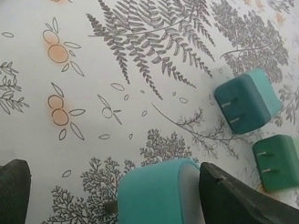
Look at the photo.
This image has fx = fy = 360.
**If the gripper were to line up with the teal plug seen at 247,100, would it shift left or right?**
Right

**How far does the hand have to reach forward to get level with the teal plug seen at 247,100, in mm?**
About 101mm

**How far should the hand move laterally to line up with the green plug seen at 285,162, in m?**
Right: 0.130m

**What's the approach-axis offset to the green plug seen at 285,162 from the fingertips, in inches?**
About 2.7in

